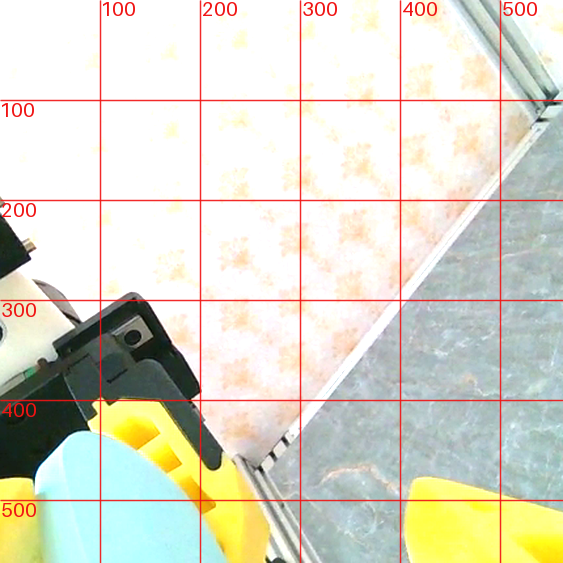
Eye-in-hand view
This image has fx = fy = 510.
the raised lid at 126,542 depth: 8.7 cm
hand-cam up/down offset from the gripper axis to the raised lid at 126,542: 0.1 cm down
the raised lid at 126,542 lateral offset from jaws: 1.7 cm to the left
